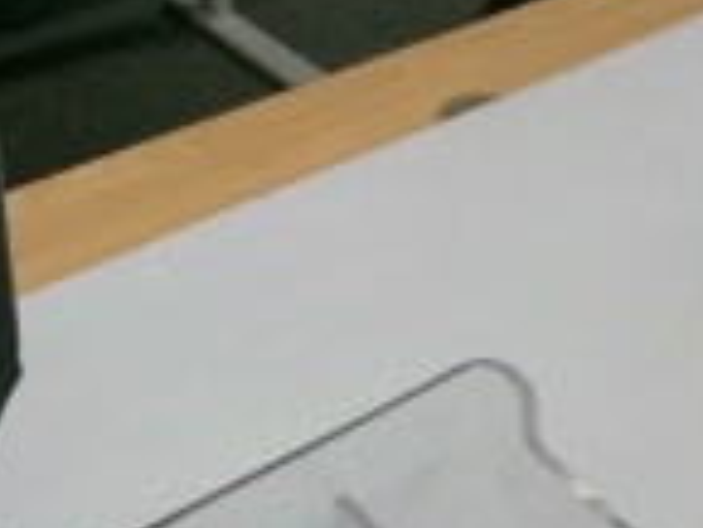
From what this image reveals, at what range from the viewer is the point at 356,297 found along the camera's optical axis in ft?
1.391

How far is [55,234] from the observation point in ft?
1.581

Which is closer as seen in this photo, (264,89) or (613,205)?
(613,205)

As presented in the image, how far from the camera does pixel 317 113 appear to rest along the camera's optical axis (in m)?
0.565

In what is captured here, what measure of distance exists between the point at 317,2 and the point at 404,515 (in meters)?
1.965

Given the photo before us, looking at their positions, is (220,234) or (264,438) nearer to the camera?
(264,438)

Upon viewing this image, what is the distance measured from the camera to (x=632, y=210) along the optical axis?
46.9 cm

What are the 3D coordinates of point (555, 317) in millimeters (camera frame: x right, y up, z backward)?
(79, -21, -414)

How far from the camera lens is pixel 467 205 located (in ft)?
1.553

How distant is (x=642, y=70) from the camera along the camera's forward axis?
568 millimetres

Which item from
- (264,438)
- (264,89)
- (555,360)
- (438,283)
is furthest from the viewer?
(264,89)

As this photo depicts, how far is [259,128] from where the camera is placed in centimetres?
55.6

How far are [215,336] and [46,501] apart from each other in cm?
9.3

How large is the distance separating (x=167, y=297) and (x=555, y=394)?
6.16 inches

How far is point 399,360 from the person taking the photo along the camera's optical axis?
396mm

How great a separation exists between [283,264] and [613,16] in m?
0.328

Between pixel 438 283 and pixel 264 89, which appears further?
pixel 264 89

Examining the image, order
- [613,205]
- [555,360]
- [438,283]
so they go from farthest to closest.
1. [613,205]
2. [438,283]
3. [555,360]

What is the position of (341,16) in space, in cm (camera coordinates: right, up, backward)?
(-2.1, 49.0, -207.6)

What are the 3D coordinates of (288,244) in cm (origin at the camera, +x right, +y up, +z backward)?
(-2.7, 0.8, -45.0)

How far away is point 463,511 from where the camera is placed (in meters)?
0.275

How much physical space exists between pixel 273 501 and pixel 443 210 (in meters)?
0.257

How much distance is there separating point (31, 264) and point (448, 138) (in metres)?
0.206
